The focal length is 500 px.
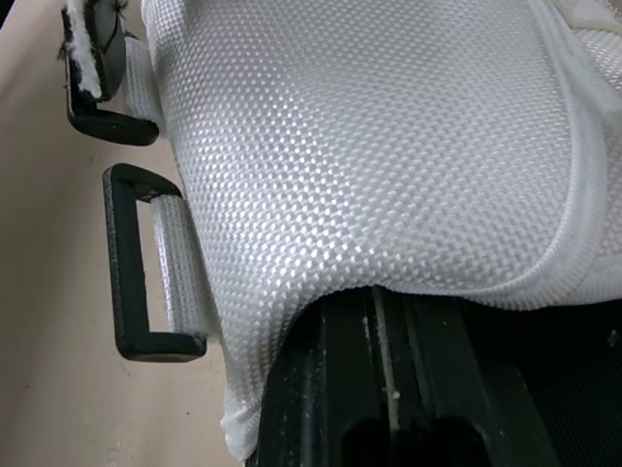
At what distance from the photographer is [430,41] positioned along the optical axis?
89mm

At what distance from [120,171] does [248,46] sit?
40 mm

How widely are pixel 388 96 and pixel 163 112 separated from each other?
48 mm

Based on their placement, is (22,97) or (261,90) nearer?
(261,90)

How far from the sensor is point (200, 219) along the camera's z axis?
0.087 meters

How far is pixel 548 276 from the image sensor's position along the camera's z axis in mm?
68

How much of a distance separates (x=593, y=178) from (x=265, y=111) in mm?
52

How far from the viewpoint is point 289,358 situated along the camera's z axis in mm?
66

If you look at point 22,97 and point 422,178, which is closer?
point 422,178

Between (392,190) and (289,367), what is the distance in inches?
1.06

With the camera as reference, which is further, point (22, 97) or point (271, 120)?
point (22, 97)

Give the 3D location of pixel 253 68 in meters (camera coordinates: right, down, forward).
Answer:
(-0.010, -0.029, 0.088)

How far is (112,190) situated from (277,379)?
0.058m

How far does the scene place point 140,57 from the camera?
113mm

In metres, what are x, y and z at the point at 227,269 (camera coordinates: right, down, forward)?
(-0.012, 0.005, 0.075)

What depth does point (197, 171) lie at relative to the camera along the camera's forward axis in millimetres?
88

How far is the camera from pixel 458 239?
0.211 ft

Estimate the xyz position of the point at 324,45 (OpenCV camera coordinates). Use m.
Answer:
(0.002, -0.034, 0.088)

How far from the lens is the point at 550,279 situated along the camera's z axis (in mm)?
68

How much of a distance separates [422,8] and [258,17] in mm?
32

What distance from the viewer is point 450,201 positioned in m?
0.066
